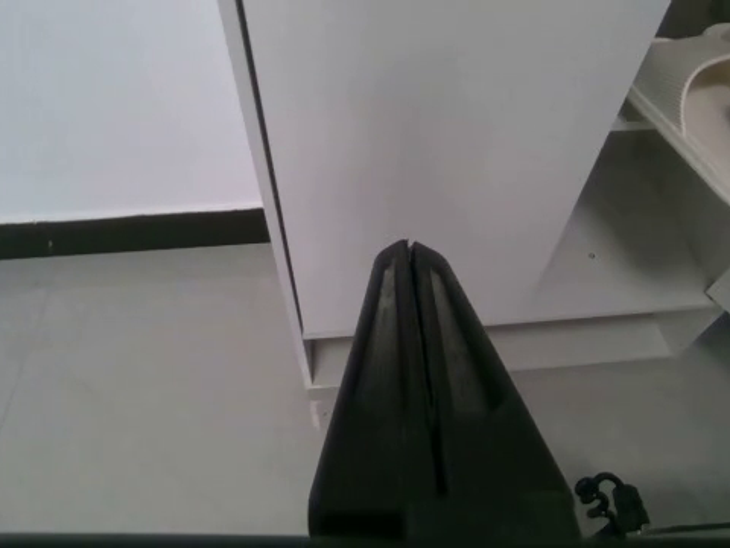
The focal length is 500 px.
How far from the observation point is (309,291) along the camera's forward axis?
0.39 meters

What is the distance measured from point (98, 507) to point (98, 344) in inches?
7.09

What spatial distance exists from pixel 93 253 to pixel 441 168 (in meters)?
0.51

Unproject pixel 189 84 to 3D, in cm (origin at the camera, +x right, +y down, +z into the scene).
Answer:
(-17.2, -18.5, 48.6)

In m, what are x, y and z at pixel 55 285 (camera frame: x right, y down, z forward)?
(-0.382, 0.014, 0.609)

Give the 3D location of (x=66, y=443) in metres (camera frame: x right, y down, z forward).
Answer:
(-0.306, 0.174, 0.503)

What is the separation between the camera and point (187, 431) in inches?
20.09

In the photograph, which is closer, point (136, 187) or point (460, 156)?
point (460, 156)

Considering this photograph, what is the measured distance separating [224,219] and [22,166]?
219 mm

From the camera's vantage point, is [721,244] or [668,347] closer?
[721,244]

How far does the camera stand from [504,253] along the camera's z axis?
0.38m

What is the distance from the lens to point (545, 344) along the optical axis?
0.56 meters

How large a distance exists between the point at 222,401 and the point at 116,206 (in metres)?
0.27

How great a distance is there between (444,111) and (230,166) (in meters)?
0.35

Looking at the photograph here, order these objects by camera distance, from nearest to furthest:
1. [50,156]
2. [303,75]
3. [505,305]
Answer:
[303,75], [505,305], [50,156]

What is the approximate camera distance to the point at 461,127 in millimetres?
284

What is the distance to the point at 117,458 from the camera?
1.620 feet

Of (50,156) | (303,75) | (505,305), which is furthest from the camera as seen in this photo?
(50,156)

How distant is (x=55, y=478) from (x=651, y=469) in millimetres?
593

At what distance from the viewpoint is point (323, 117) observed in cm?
26.9

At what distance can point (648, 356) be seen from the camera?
1.822 ft

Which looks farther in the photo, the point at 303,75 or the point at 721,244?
the point at 721,244

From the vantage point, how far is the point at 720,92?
32.1 cm
